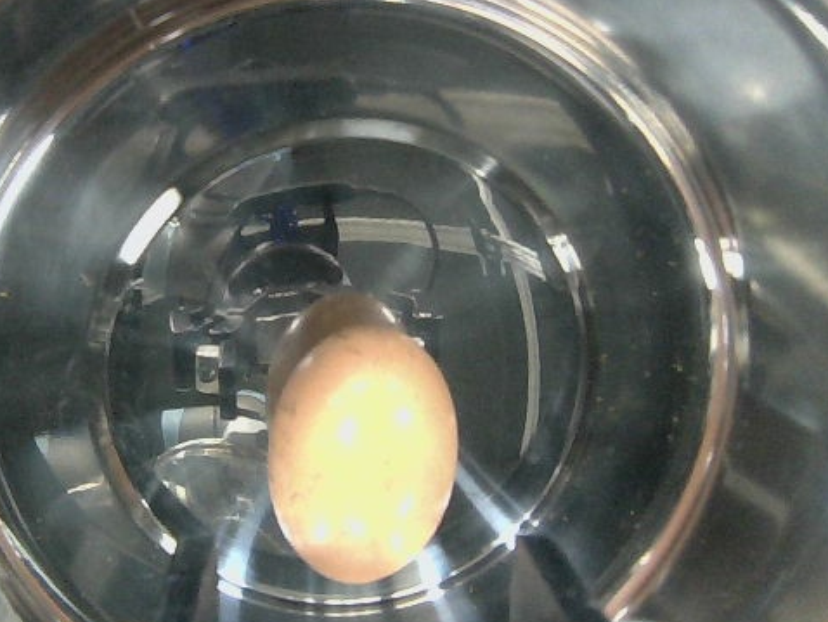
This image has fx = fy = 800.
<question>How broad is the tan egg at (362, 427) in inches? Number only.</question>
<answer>1.5</answer>
